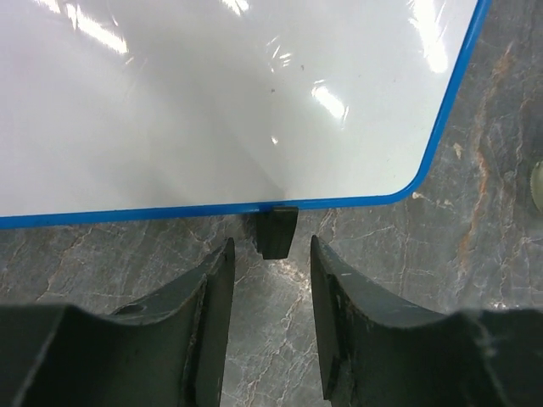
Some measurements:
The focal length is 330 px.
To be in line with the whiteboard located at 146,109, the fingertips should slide 5 cm to the left.
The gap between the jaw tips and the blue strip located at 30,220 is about 10 cm.
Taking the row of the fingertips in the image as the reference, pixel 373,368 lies below it.
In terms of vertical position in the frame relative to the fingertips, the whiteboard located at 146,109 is further up.
